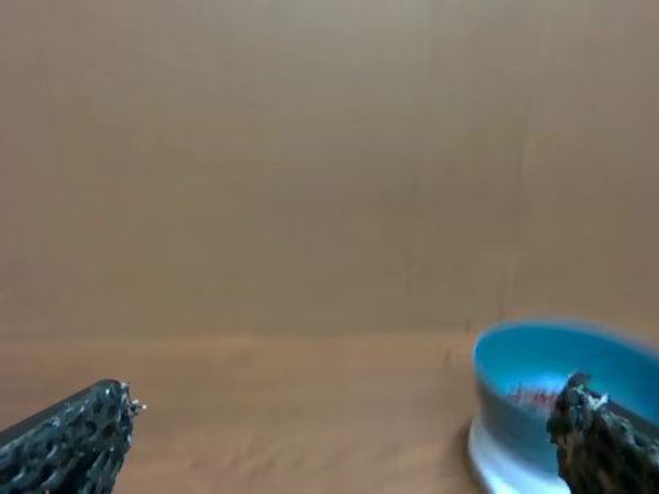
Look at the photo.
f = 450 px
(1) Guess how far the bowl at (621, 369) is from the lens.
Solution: Maybe 0.395 meters.
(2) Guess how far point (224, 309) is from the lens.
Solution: Maybe 0.638 meters.
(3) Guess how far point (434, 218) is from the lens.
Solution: Maybe 0.619 meters.
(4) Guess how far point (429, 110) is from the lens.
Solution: Maybe 0.580 meters.
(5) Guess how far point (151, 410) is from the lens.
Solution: Maybe 0.480 meters.
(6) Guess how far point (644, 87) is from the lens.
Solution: Maybe 0.585 meters.
